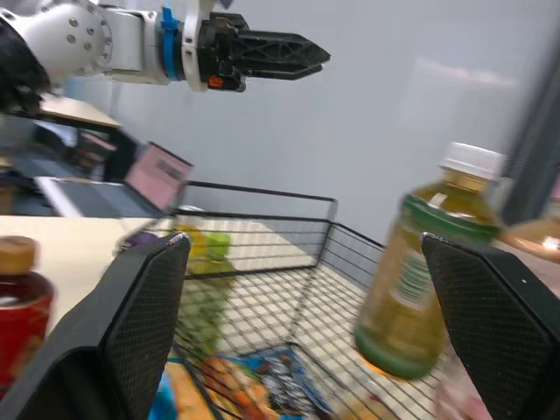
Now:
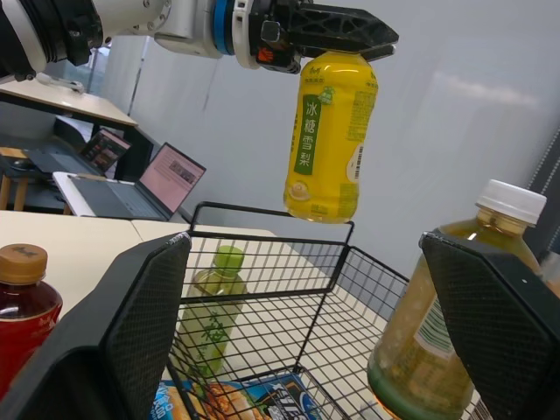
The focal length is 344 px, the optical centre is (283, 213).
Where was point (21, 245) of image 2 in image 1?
[11, 237]
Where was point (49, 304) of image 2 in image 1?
[41, 292]
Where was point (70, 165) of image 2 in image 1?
[54, 170]
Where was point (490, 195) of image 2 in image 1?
[452, 156]
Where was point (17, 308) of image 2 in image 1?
[13, 297]
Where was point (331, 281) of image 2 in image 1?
[317, 258]
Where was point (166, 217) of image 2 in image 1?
[156, 214]
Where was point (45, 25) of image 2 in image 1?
moved
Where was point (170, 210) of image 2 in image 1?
[159, 207]
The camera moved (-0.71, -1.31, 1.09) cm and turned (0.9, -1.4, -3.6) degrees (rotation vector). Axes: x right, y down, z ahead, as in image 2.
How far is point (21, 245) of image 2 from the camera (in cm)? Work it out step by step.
Match in image 1: (11, 237)
Lens distortion: too large to triangulate
Estimated depth: about 23.2 cm
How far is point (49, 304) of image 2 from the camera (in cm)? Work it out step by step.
Match in image 1: (41, 292)
Lens distortion: small
With the camera's turn undone = (41, 292) rotated by (-0.9, 1.4, 3.6) degrees = (48, 281)
Parallax in y = 281 - 304 = -23 px
Pixels from centre = 281 - 213 = 68 px
Depth = (focal length * move down - pixels from centre * move ahead) / parallax = (344 * (-1.31) - 68 * 1.09) / (-23) = (-450.64 - 74.12) / (-23) = -524.76 / (-23) = 22.8 cm
